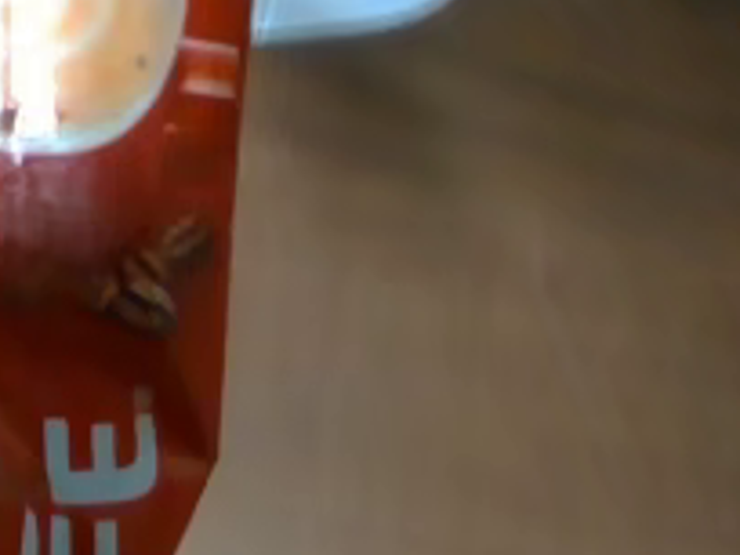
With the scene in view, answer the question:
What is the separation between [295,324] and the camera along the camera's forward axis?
0.784 ft

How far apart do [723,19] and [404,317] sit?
0.085 meters

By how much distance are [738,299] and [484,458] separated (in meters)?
0.058

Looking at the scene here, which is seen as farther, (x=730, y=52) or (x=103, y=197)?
(x=730, y=52)

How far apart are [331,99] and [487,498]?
8.4 centimetres

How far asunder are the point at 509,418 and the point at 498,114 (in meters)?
0.060

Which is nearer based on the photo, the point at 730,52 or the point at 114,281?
the point at 114,281

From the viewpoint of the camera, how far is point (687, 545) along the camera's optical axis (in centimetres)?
25.4

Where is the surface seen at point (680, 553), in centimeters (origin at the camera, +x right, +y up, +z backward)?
(5.7, -5.3, -25.4)

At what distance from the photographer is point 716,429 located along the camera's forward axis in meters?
0.255

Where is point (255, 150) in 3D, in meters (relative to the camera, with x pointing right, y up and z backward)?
(-0.023, 0.025, -0.237)

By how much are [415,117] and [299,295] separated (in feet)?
0.138

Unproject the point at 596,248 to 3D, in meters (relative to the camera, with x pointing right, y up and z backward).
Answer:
(0.042, 0.006, -0.250)

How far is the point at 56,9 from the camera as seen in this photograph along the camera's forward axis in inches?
2.32

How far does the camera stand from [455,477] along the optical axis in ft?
0.805

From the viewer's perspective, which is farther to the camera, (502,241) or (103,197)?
(502,241)

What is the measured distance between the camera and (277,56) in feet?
0.778

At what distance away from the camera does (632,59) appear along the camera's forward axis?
0.250 meters

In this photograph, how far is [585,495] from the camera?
250mm

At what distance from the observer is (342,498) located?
24.1 centimetres

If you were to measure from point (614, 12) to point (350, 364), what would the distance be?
8.6 cm
